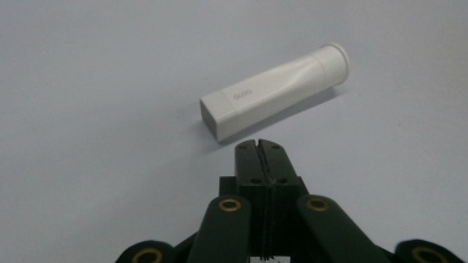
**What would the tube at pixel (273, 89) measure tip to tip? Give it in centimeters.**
9.2

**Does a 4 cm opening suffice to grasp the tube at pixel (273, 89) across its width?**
yes

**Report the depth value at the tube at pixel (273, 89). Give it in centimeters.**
14.4

